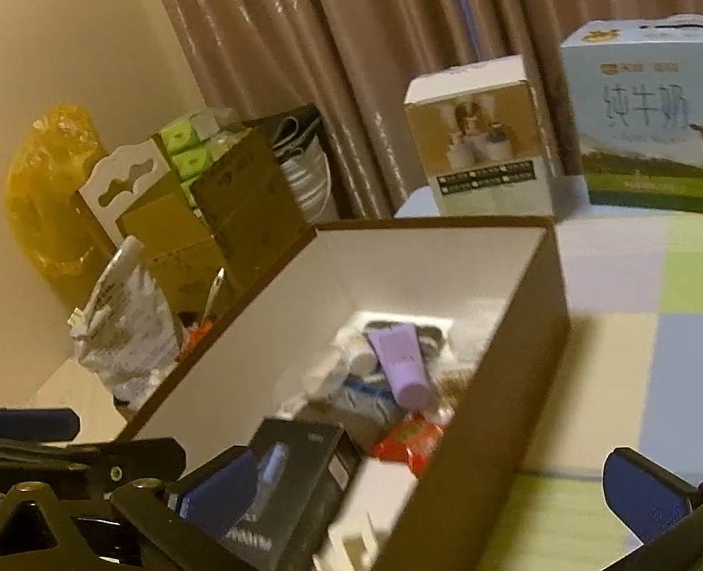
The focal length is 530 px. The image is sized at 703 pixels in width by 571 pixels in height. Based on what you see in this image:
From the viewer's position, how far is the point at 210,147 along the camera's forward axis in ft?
4.50

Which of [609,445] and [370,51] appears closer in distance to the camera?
[609,445]

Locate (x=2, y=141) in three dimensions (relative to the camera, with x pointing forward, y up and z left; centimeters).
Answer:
(130.3, 44.3, 106.6)

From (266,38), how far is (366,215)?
0.70m

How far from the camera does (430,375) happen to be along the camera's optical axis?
428mm

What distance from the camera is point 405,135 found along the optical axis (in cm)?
163.4

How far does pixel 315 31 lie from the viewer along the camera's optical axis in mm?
1475

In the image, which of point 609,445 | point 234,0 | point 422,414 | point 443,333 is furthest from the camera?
point 234,0

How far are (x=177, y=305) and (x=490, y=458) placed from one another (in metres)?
1.09

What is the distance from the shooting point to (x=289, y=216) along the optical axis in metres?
1.47

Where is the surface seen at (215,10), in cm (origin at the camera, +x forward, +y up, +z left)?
(165.5, 96.7, 51.0)

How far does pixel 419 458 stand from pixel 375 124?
4.610 feet

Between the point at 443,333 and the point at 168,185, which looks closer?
the point at 443,333

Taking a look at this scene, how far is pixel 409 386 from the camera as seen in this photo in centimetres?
40.0

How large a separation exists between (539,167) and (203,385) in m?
0.40

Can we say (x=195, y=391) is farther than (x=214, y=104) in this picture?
No

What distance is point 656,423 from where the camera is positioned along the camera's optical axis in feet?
1.07

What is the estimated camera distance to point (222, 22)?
1.68 m

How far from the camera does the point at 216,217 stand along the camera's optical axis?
1164mm

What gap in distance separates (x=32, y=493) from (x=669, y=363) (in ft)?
1.39

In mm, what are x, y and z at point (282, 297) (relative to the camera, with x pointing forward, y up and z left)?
(497, -10, 65)

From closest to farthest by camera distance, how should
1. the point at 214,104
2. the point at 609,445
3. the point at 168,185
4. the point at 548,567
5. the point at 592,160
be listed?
the point at 548,567 → the point at 609,445 → the point at 592,160 → the point at 168,185 → the point at 214,104

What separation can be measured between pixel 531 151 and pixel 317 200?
3.615 ft
